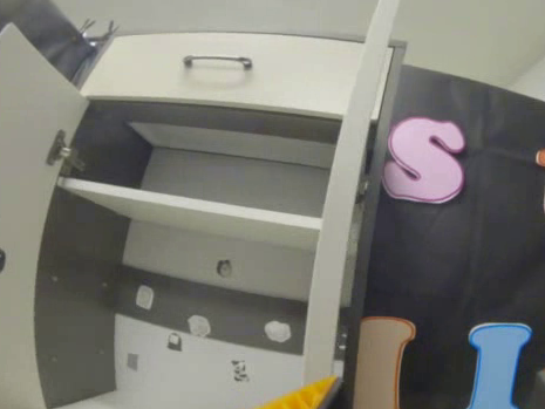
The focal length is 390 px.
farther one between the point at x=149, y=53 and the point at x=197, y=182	The point at x=197, y=182.
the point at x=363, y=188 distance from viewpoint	44.5 centimetres.
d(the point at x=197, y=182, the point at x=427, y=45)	168.8 centimetres.
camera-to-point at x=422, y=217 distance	78.5 centimetres.
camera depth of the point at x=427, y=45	181.8 centimetres.
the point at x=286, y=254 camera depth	78.6 centimetres.
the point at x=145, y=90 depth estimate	55.4 centimetres.
